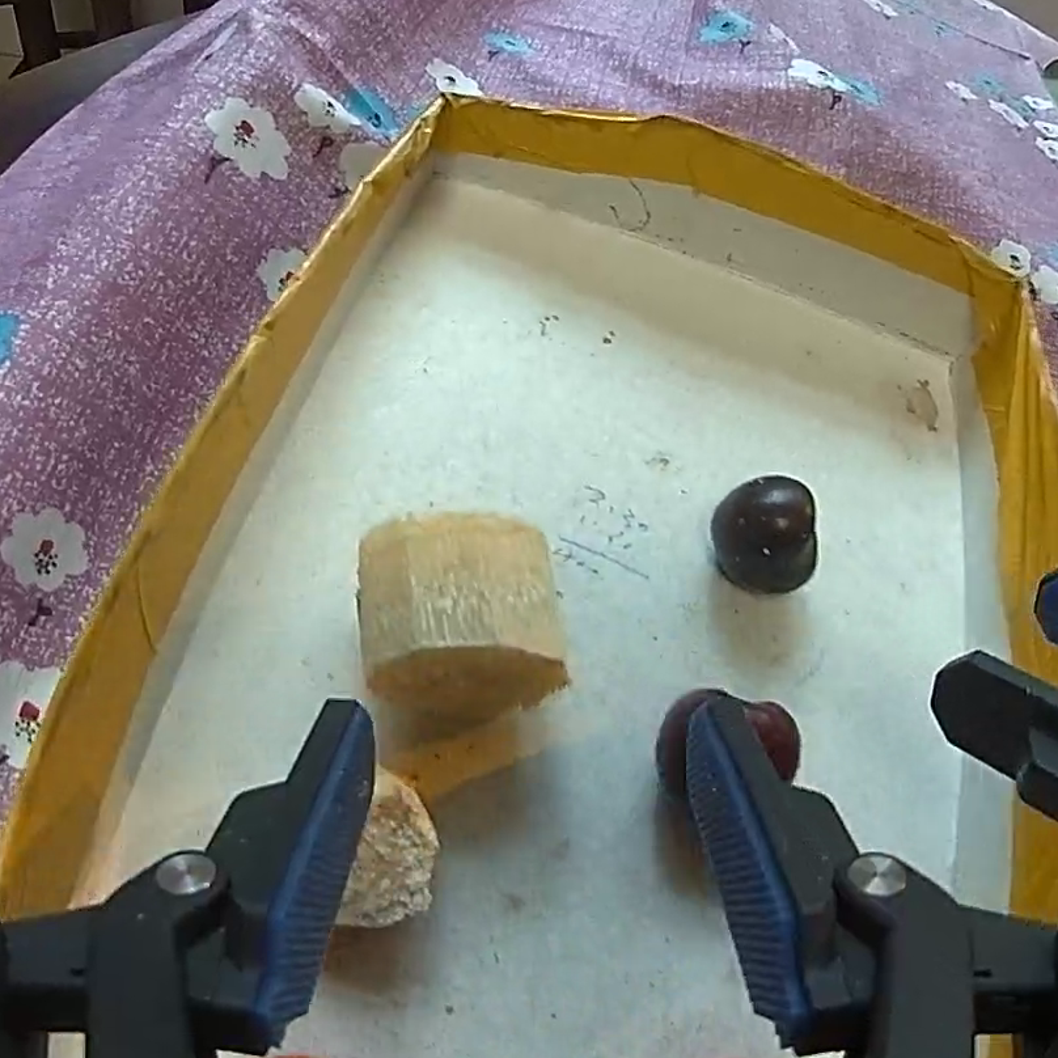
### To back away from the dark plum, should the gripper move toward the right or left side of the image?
left

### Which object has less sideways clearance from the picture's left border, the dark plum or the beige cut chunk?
the beige cut chunk

